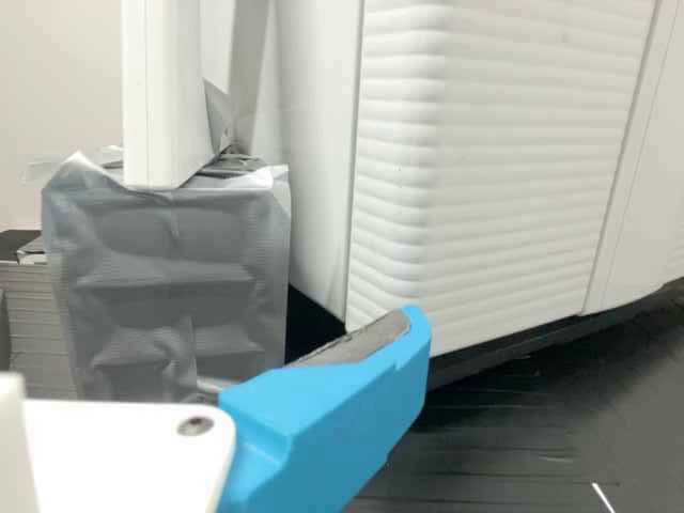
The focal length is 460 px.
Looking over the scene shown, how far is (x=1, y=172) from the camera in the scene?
57.7 centimetres
